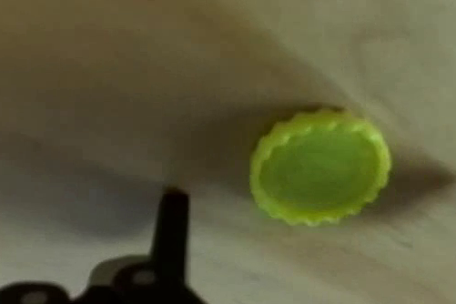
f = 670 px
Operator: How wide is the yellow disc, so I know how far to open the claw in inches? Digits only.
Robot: 1.2
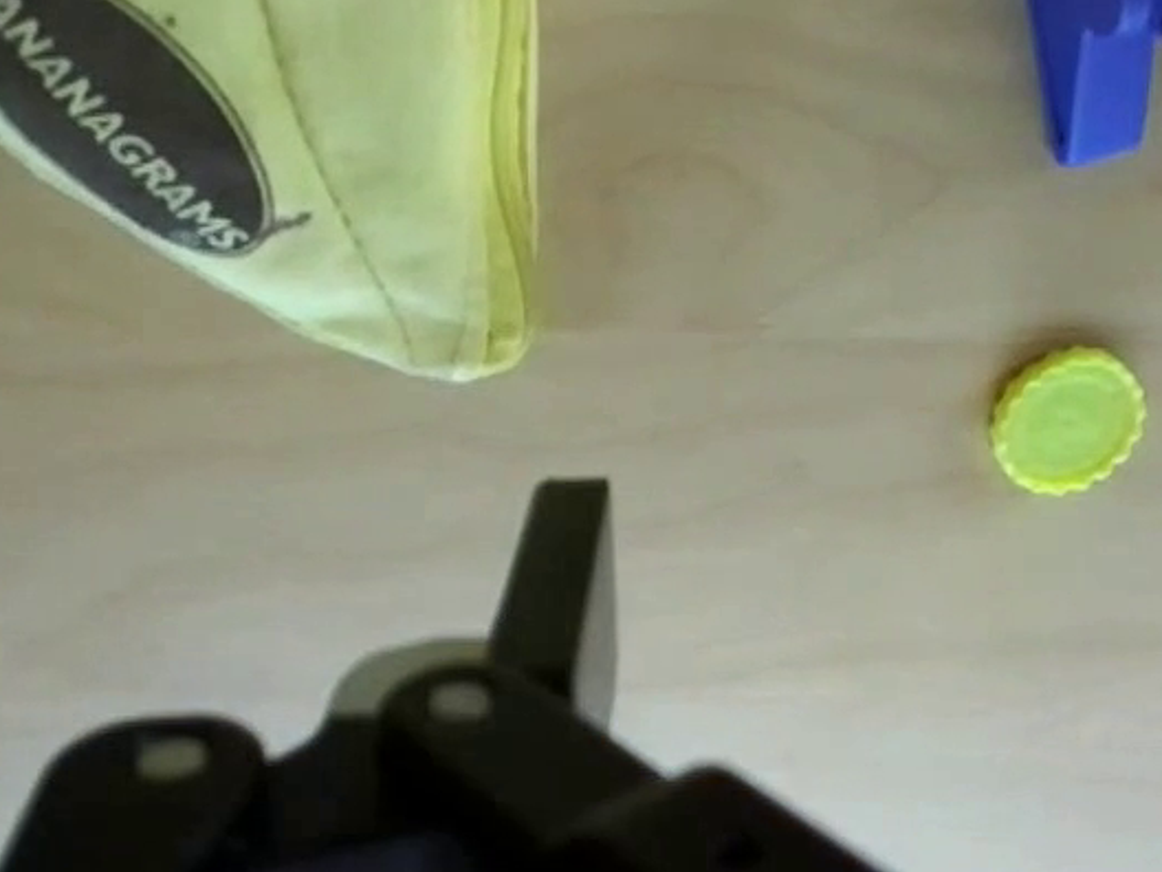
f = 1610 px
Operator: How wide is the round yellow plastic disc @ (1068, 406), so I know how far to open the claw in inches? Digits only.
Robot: 1.3
